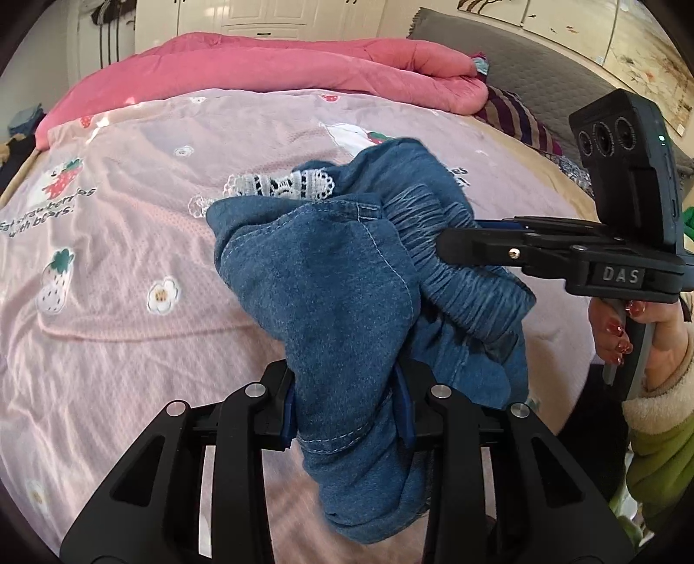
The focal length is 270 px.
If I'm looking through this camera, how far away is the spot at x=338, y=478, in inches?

Relative to the camera, the spot at x=338, y=478 sits at a depth of 3.4 inches.

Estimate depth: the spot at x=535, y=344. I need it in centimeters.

In camera coordinates, the spot at x=535, y=344 has a depth of 21.8 centimeters.

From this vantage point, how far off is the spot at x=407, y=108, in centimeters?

The depth of the spot at x=407, y=108 is 55.1 centimeters.

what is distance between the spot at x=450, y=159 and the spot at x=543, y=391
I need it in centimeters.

Between the spot at x=450, y=159 and the spot at x=543, y=391, the distance is 40.4 centimeters.

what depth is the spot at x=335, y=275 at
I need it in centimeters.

Seen from the camera, the spot at x=335, y=275 lies at a depth of 10.2 centimeters.

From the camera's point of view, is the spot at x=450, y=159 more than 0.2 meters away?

yes

